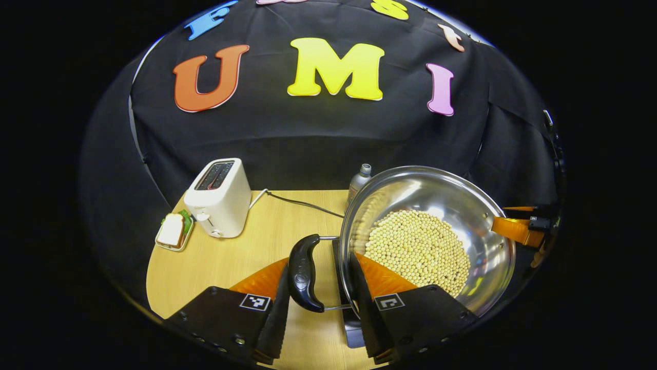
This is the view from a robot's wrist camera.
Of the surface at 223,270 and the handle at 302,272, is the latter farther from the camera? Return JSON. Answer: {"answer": false}
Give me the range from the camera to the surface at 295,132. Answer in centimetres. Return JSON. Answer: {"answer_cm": 52.7}
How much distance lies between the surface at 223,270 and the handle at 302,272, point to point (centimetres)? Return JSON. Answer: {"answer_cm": 33.4}
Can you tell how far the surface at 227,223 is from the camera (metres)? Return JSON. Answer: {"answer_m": 0.335}
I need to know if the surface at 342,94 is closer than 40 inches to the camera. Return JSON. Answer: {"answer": true}
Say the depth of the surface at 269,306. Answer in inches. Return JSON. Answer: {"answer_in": 2.4}
